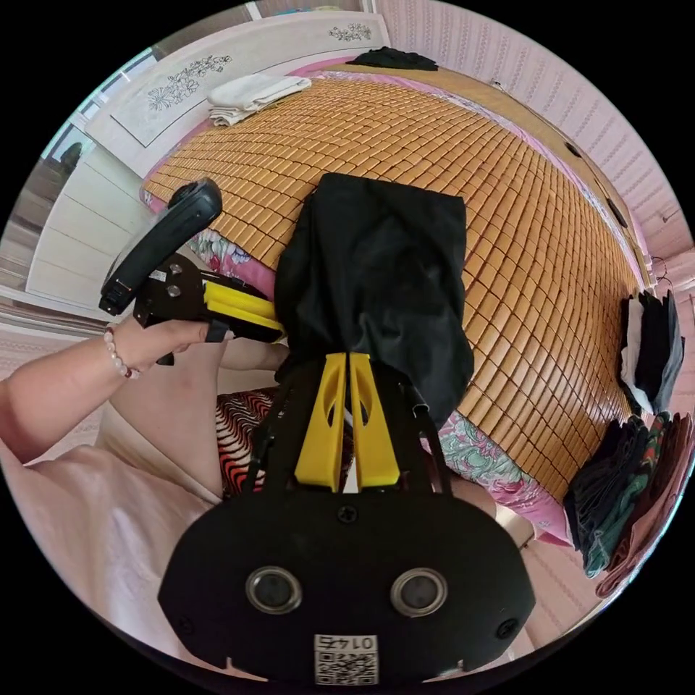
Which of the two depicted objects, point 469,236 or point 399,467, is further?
point 469,236

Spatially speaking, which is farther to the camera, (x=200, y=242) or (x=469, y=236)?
(x=200, y=242)

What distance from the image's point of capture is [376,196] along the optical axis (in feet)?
0.804

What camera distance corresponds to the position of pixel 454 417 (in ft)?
0.784

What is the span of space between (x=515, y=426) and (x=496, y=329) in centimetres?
14.6

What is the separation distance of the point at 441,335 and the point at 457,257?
0.115 m

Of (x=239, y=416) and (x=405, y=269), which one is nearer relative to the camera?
(x=405, y=269)

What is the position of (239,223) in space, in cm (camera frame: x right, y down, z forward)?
(-18.8, -22.8, 27.8)

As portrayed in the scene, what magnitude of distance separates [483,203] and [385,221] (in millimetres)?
213

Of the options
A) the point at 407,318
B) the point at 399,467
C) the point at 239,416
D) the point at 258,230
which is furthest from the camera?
the point at 239,416

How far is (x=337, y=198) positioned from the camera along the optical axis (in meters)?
0.247

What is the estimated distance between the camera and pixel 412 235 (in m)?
0.239

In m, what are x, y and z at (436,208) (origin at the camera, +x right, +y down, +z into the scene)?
(0.129, -0.215, 0.235)

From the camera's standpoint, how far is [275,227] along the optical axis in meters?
0.271

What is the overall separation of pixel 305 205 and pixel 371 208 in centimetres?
9.7

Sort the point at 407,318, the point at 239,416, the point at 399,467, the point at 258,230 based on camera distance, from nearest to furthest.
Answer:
the point at 399,467 → the point at 407,318 → the point at 258,230 → the point at 239,416

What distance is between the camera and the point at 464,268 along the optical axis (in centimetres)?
24.5

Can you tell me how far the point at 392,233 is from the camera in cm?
24.0

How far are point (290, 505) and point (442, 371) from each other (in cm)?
22.0

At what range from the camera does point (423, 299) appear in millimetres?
225

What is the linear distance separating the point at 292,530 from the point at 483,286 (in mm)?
320

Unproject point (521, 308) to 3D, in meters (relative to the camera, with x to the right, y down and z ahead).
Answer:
(0.258, -0.071, 0.233)

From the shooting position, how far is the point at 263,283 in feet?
0.917
